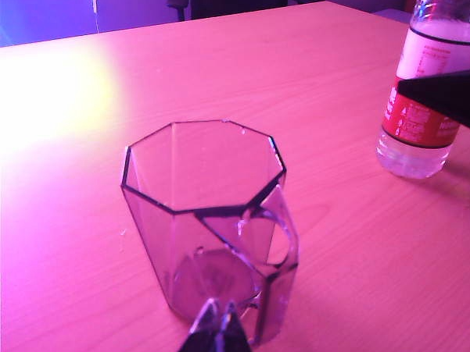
Report fingertip-to-mug located at column 212, row 211 range.
(A) 5.7 cm
(B) 11.0 cm
-> A
